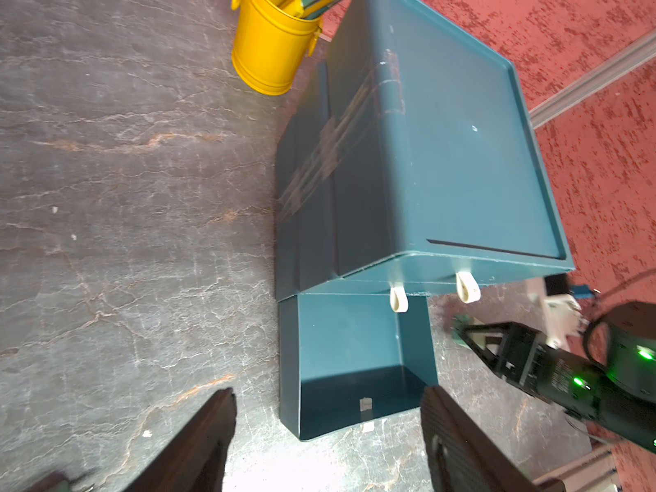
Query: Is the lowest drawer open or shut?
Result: Pulled open
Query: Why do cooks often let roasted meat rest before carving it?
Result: Resting helps the meat keep more of its juices when it is cut.
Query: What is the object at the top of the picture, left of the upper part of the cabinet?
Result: It is a small yellow bucket with a few things standing in it.
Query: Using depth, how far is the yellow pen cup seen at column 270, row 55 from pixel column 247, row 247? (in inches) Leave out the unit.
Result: 9.1
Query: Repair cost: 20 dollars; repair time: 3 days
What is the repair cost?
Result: 20 dollars
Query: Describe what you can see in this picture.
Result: A blue-green set of drawers with white pull tabs stands on a grey, marbled surface beside a yellow bucket. A black robot arm with green lights reaches in from the right, and two dark gripper fingers show at the bottom. The background at the upper right is a mottled red.
